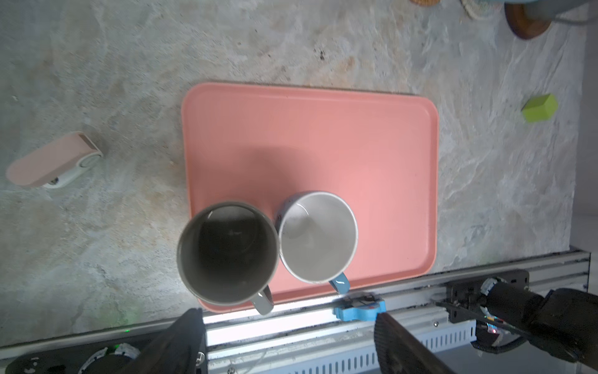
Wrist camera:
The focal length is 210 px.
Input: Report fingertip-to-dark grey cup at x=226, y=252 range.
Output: Around 0.198 meters
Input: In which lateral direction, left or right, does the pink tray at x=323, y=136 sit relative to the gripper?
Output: Right
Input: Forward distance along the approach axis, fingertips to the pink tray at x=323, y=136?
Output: Around 0.241 meters
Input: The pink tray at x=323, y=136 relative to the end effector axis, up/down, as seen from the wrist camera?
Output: 0.023 meters up
